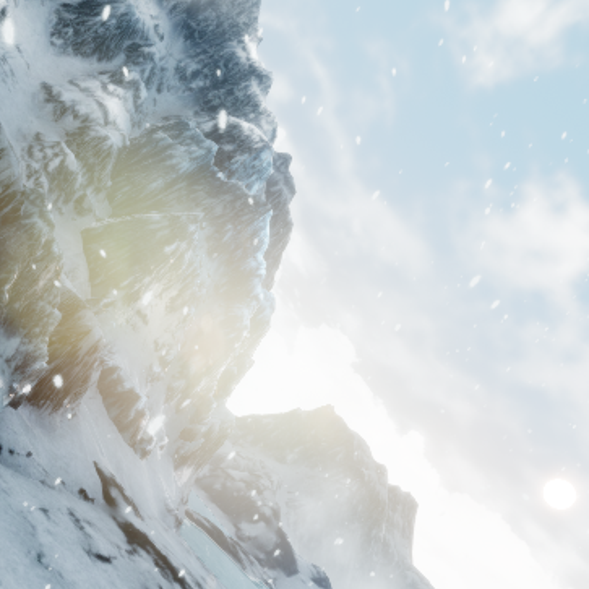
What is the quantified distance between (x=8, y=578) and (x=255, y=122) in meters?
33.8

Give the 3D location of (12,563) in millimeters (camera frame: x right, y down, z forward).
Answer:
(-4318, 4102, 7220)

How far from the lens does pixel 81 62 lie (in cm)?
2571

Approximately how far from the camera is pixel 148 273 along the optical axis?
22.4m

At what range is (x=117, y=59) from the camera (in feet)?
92.2

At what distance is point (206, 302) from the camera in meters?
26.8

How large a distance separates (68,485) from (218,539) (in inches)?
924

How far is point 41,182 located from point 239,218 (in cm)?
1091

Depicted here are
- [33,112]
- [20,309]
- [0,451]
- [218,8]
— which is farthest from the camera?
[218,8]

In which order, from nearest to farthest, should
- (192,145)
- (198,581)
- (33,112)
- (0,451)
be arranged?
(0,451) < (198,581) < (33,112) < (192,145)

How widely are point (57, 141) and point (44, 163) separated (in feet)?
4.63

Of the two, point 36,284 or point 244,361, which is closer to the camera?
point 36,284

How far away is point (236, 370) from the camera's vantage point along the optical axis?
1230 inches

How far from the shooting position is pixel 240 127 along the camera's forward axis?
3310 centimetres

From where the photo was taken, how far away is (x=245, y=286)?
28.3 metres

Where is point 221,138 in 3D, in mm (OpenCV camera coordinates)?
(-4360, -8759, 32011)

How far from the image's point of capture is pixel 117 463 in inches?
663

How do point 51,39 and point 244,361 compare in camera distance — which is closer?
point 51,39

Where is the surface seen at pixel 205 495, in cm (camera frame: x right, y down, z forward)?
(-928, 2082, 5055)

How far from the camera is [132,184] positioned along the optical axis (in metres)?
25.1

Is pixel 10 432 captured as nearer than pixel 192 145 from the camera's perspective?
Yes

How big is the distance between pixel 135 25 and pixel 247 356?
18845 millimetres

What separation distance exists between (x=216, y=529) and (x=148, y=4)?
108 feet
